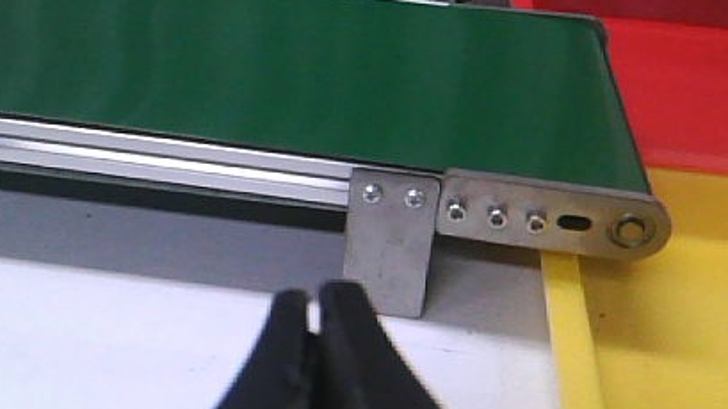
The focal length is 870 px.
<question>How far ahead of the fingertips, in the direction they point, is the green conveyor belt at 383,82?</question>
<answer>10.0 in</answer>
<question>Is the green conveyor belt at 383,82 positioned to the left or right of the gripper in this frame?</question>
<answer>Right</answer>
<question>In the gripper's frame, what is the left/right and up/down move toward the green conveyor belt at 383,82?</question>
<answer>Right: 1.2 in, down: 1.8 in</answer>
